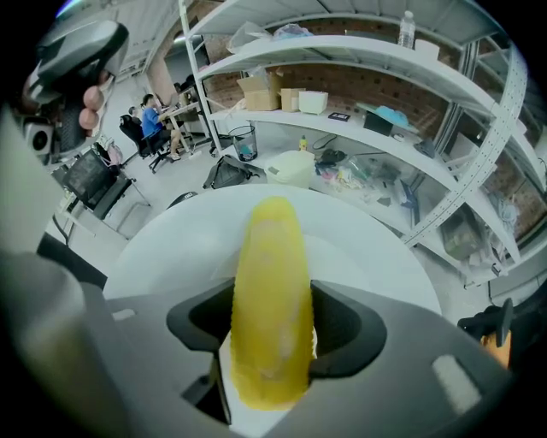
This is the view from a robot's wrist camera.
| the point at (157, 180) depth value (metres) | 1.50 |
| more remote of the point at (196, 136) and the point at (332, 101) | point at (196, 136) |
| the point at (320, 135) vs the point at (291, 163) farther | point at (320, 135) |
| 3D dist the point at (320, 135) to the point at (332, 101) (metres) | 0.33 |
